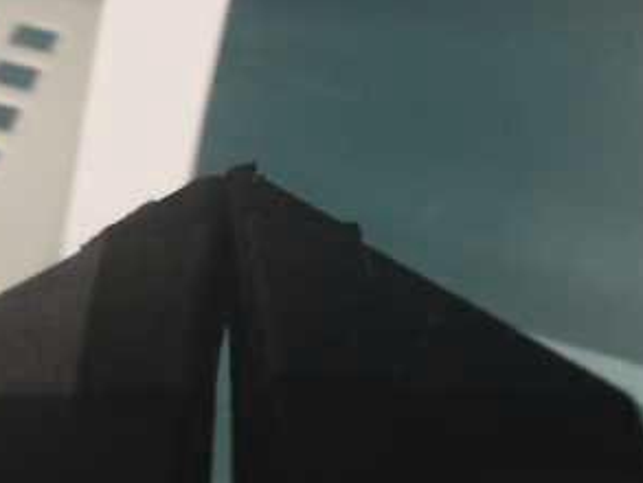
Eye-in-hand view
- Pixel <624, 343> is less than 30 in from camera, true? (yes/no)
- Yes
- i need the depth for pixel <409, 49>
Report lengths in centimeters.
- Estimated at 32.8 cm.
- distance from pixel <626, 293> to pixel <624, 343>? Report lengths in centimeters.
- It comes to 1.5 cm.
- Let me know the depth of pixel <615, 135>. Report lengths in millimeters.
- Around 335 mm.
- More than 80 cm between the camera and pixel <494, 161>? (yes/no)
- No
